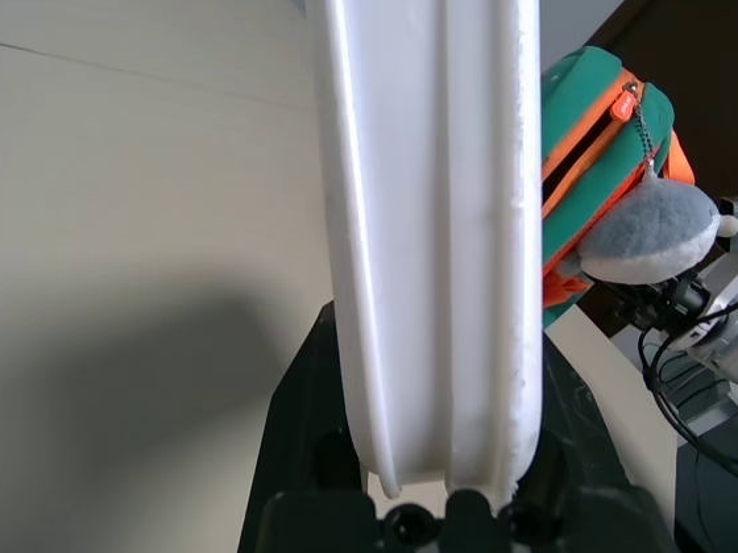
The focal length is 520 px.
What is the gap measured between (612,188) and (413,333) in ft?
1.075

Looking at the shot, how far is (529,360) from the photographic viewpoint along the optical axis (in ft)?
0.244

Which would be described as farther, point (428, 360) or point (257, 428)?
point (257, 428)

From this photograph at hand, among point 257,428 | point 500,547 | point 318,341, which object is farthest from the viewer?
point 257,428

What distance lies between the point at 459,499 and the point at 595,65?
1.241 ft

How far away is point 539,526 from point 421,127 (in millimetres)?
55

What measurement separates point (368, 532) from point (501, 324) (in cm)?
3.3

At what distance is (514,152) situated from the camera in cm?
7.0

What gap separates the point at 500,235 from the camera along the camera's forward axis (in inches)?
2.84

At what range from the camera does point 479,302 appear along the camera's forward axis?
0.242ft

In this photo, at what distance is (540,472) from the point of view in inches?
3.15

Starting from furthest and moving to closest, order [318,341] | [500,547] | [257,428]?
1. [257,428]
2. [318,341]
3. [500,547]

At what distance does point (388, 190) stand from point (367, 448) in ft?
0.129

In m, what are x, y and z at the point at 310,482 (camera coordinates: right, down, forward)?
(-0.008, 0.030, 0.075)

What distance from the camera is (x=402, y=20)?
0.068 meters

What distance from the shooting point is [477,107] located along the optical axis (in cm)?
6.9

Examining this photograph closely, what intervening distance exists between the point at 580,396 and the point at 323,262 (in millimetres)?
347

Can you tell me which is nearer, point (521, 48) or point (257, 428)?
point (521, 48)

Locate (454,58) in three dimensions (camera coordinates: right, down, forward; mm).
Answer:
(11, -29, 69)

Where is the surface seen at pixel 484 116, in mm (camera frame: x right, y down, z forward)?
(16, -21, 70)

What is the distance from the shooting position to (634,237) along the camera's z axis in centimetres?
33.7

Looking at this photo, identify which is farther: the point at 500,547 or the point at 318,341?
the point at 318,341

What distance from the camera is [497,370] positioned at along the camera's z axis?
75 millimetres
